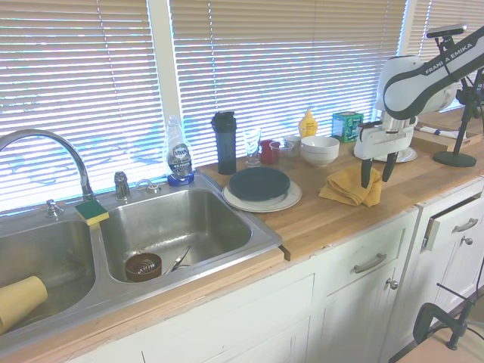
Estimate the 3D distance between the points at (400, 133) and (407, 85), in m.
0.239
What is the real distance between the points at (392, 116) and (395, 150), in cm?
21.4
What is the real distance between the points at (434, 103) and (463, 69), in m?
0.107
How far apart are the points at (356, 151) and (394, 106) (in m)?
0.172
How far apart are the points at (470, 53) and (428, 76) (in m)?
0.074
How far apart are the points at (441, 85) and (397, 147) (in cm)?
28.1
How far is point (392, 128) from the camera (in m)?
0.784
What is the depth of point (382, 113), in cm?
78.2
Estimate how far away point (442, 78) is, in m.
0.586
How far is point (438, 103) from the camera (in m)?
0.669
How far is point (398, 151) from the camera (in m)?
0.876
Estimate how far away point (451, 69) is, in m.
0.573
